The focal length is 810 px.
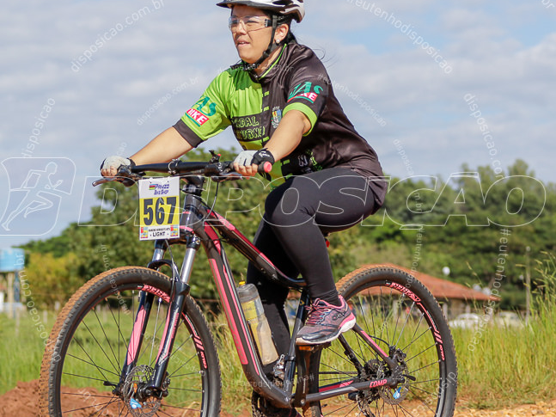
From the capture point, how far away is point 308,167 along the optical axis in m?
4.13

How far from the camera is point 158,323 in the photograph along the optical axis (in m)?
3.48

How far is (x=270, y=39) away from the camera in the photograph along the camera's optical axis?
397 centimetres

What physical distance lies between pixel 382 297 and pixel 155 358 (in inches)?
76.5

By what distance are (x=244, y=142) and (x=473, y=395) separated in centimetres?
364

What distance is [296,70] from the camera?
3938 millimetres

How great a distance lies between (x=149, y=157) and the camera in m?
4.03

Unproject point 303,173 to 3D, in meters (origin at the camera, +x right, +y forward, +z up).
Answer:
(0.13, 4.15, 0.18)

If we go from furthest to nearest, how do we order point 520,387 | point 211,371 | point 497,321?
point 497,321 → point 520,387 → point 211,371

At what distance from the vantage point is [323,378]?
4.35 metres

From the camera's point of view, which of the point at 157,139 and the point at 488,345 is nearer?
the point at 157,139

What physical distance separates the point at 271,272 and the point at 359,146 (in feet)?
2.59

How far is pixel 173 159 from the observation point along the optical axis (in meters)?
4.11

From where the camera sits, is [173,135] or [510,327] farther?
[510,327]

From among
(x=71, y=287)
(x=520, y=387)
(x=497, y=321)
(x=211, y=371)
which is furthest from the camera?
(x=71, y=287)

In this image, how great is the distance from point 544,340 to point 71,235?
32.5 m

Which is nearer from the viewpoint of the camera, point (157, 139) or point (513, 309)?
point (157, 139)

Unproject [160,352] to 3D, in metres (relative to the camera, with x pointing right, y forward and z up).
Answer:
(-0.49, 3.38, -0.60)

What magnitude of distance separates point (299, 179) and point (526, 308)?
5.57m

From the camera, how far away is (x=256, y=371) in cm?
375

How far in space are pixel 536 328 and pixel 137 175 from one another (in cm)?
527

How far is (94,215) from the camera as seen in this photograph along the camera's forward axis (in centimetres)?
3113

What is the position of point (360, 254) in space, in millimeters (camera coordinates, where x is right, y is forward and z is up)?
(4863, 47845, -2739)
